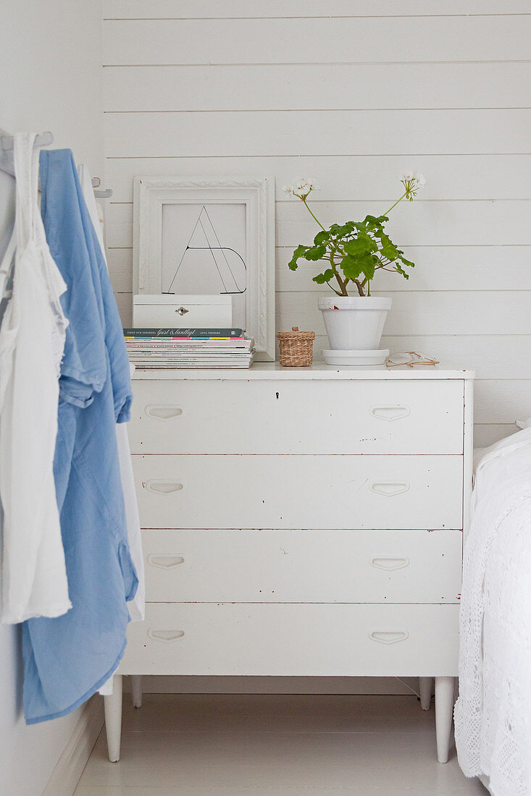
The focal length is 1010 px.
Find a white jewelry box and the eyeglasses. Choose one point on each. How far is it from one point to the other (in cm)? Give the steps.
White jewelry box: at (182, 310), depth ≈ 229.7 cm
Eyeglasses: at (409, 360), depth ≈ 232.5 cm
Gap in the image plane ≈ 53.4 cm
Depth gap = 232.5 - 229.7 = 2.8 cm
Total distance = sqrt(gap in the image plane^2 + depth gap^2) = sqrt(53.4^2 + 2.8^2) = 53.5 cm
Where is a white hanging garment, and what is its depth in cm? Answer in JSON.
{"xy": [121, 430], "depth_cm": 192.8}
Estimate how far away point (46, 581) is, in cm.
161.0
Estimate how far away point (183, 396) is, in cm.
217.1
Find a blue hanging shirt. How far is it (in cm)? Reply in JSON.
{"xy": [82, 468], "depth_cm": 177.8}
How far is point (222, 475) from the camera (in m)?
2.177
